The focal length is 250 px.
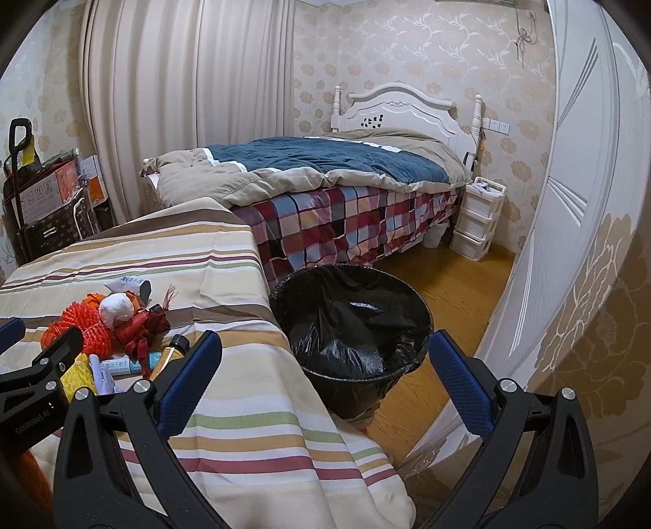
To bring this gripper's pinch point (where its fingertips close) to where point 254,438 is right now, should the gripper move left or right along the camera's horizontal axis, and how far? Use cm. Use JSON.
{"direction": "left", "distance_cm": 5.6}

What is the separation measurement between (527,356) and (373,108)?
98.42 inches

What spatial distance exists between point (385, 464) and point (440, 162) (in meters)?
1.643

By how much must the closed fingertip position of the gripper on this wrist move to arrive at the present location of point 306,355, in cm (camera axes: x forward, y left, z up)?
(30.5, 3.6, -13.2)

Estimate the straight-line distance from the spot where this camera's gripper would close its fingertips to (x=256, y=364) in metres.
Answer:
0.123

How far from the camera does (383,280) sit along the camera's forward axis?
0.482 meters

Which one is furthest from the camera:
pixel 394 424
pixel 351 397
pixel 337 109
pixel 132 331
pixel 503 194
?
pixel 337 109

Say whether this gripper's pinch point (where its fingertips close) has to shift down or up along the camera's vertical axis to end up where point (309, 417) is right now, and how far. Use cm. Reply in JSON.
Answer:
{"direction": "down", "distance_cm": 11.3}

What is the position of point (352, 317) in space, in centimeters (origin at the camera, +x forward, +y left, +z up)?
(49.0, -5.3, -10.8)

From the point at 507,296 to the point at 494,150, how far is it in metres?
1.353

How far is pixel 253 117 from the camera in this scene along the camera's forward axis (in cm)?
206.6

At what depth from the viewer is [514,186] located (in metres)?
1.491

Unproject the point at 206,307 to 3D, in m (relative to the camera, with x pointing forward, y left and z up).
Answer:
(0.270, 0.141, -0.053)

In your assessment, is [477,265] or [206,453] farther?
[477,265]

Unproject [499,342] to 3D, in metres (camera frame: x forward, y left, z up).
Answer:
(0.505, -0.442, -0.202)

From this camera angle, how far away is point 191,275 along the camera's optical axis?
326 mm

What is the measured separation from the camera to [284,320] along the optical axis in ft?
1.435

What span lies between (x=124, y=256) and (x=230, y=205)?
29.1 centimetres

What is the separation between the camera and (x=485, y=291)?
1.356 meters

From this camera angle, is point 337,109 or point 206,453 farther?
point 337,109

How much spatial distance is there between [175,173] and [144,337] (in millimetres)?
736

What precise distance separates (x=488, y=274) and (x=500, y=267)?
0.222 meters

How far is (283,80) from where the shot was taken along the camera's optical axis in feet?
6.781

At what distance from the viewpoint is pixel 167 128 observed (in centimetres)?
152.3

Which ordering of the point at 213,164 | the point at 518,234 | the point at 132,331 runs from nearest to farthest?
the point at 132,331
the point at 213,164
the point at 518,234

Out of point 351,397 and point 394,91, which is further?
point 394,91

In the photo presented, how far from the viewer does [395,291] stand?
1.529 feet
